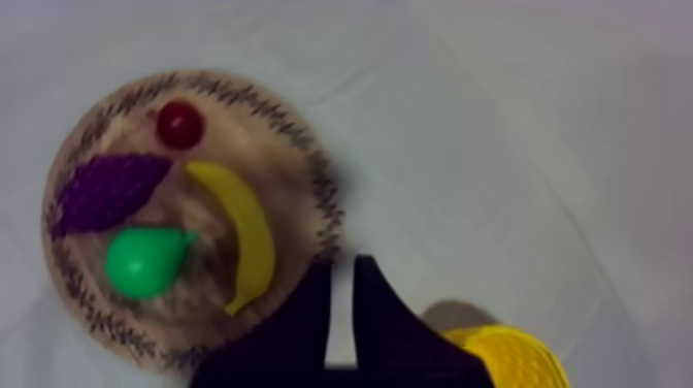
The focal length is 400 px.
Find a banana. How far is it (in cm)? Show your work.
Location: (220, 180)
Opposite edges: (218, 164), (255, 297)
Span in the image = √((255 - 218)² + (297 - 164)²) = 138 px
Real span ≈ 12.3 cm
Depth = focal length × real span / span in the image = 400 × 12.3 / 138 = 35.7 cm
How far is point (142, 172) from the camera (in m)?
0.317
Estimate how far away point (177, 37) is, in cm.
37.6
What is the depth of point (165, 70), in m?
0.366
